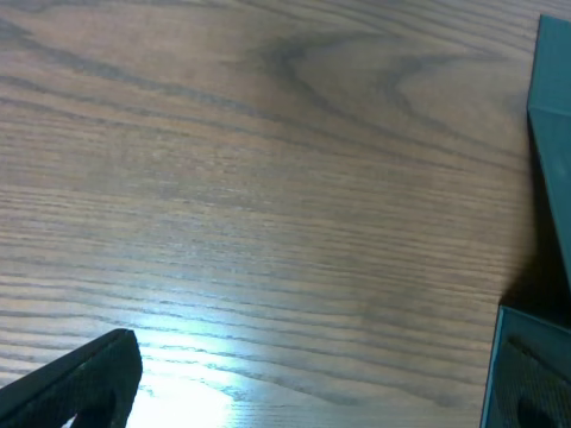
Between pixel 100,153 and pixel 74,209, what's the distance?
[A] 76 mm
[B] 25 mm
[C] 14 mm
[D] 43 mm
[D] 43 mm
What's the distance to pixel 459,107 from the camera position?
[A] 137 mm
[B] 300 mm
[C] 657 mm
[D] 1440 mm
[B] 300 mm
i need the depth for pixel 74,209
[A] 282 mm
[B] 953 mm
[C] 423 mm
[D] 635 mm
[A] 282 mm
